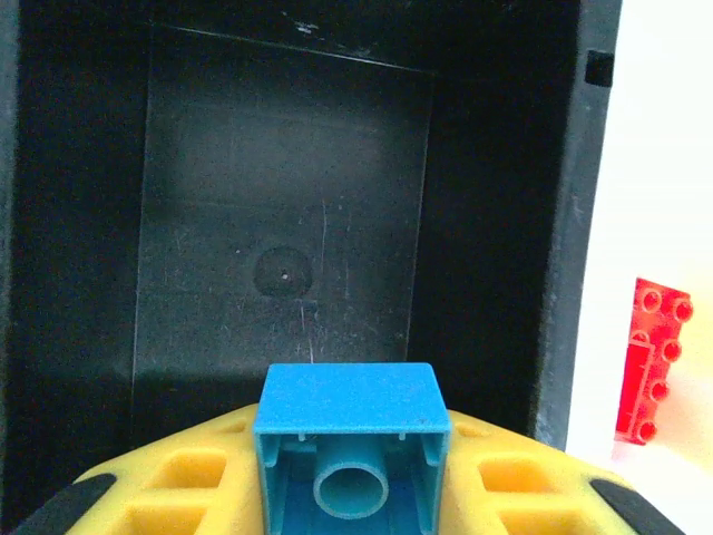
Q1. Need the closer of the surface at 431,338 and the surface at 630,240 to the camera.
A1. The surface at 630,240

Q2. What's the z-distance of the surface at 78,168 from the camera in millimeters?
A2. About 95 millimetres

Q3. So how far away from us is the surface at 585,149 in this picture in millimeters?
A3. About 93 millimetres

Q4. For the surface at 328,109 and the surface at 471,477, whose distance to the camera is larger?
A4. The surface at 328,109

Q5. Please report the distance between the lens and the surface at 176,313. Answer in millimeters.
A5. About 151 millimetres

